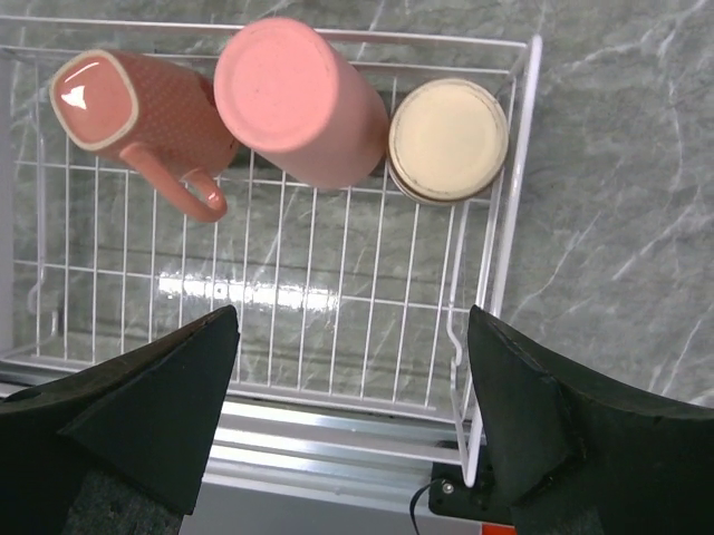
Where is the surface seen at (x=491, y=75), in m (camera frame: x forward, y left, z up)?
(0.350, -0.101, 0.153)

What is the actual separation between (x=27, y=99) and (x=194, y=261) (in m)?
0.22

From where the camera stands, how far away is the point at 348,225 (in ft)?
1.25

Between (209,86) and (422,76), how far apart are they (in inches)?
6.57

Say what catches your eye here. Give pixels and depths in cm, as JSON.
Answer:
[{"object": "salmon mug", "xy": [134, 112], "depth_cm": 23.6}, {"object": "upturned pink cup", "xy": [296, 95], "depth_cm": 19.8}, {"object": "rack", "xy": [335, 279], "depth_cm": 38.9}]

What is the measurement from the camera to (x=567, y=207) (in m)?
0.36

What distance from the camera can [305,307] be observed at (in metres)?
0.40

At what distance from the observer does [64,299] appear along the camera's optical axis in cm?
42.6

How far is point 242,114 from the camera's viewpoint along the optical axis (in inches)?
7.98

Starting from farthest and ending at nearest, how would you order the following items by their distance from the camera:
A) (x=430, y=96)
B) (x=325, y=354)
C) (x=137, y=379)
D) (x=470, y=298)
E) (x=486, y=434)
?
1. (x=325, y=354)
2. (x=470, y=298)
3. (x=430, y=96)
4. (x=486, y=434)
5. (x=137, y=379)

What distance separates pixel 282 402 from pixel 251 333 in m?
0.07

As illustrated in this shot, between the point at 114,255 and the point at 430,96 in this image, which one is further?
the point at 114,255

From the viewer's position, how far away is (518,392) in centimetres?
9.8

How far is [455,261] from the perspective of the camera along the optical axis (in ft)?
1.23

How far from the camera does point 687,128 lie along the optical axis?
1.112ft

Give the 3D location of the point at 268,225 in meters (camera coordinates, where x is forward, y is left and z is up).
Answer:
(0.390, 0.086, 0.035)

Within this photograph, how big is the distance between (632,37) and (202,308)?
425 millimetres

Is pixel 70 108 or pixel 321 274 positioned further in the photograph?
pixel 321 274
